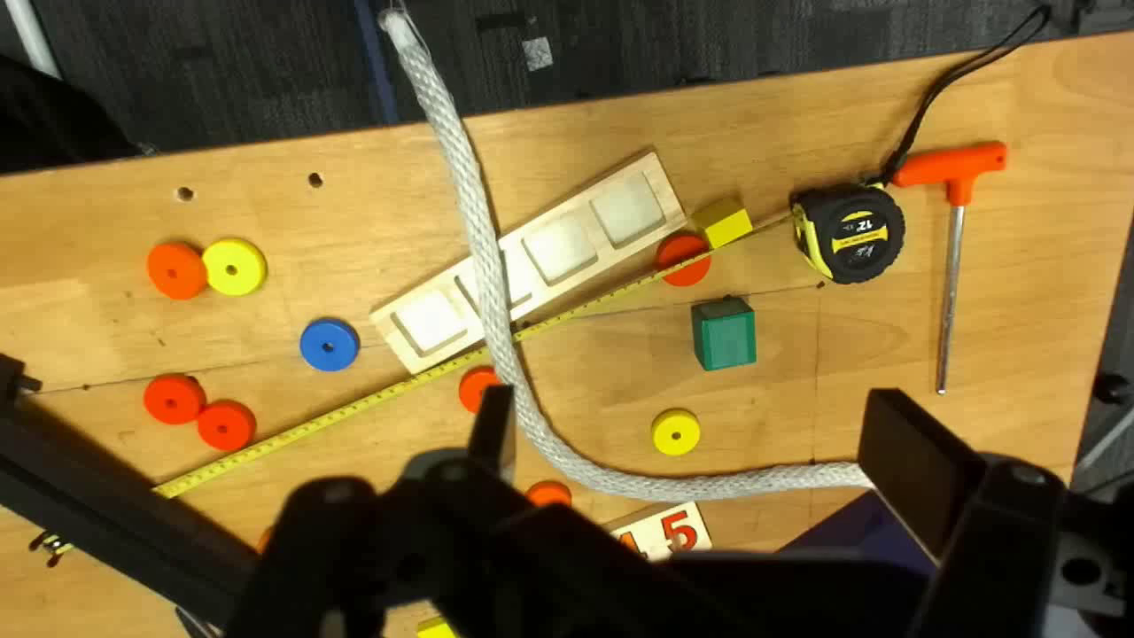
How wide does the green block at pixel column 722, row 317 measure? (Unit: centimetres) 4.1 cm
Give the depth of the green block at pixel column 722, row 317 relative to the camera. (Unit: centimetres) 43.4 cm
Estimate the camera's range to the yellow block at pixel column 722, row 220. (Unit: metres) 0.404 m
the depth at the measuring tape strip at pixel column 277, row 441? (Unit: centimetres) 46.7 cm
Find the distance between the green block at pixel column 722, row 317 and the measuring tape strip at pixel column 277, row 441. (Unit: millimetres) 325 mm
